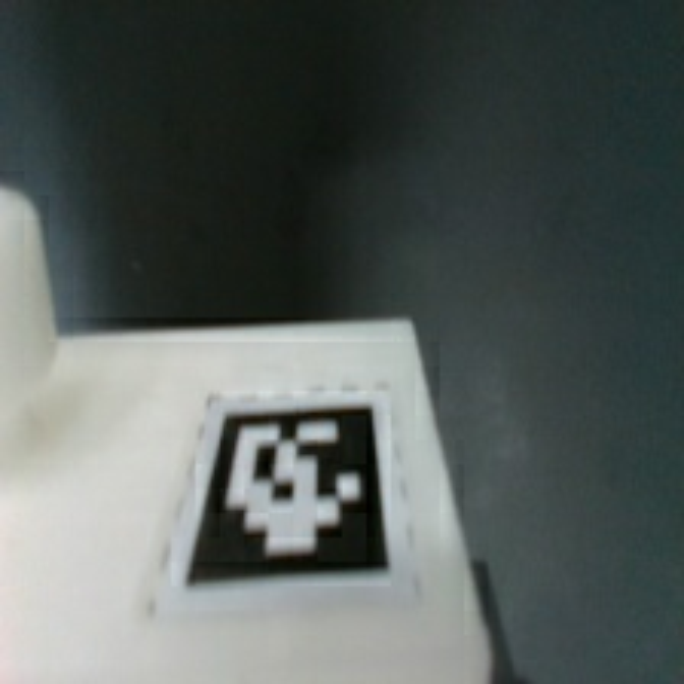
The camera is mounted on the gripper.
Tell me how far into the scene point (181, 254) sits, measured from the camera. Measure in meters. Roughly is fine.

0.13m

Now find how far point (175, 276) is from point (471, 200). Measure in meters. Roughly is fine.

0.08m

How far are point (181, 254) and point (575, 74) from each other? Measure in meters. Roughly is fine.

0.10m

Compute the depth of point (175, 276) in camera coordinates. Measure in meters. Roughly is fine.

0.13m

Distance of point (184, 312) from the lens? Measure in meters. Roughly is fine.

0.13m

